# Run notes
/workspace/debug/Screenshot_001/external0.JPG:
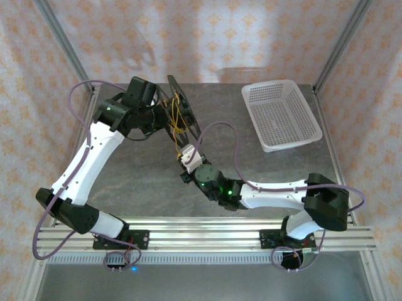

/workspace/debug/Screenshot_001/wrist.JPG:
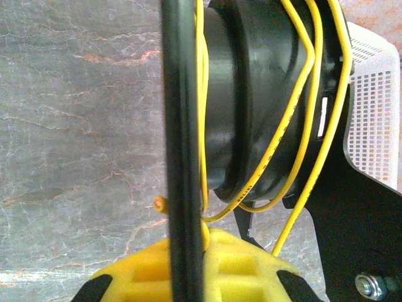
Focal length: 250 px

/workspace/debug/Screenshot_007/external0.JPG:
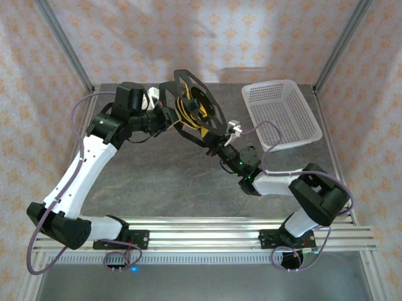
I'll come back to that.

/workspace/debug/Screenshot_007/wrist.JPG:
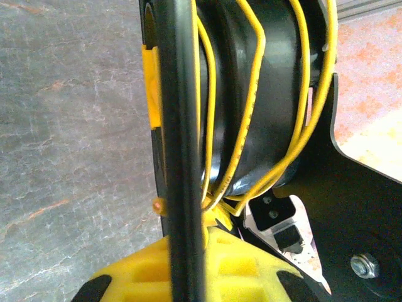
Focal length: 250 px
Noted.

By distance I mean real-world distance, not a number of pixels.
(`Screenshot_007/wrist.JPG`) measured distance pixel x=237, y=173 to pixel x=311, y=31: 66 mm.
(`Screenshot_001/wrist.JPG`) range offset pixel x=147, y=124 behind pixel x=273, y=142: 284 mm.
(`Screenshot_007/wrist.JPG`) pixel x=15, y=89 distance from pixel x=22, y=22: 88 mm.
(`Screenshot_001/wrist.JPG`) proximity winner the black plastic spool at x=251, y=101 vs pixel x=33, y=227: The black plastic spool at x=251, y=101.
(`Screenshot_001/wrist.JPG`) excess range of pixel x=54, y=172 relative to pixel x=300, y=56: 223 mm.
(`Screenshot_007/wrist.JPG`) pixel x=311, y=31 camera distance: 100 mm.
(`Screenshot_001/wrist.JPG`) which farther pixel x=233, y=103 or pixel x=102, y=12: Pixel x=102, y=12.
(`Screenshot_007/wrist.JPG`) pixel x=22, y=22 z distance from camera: 319 mm.
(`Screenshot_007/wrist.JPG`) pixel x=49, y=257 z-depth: 348 mm.
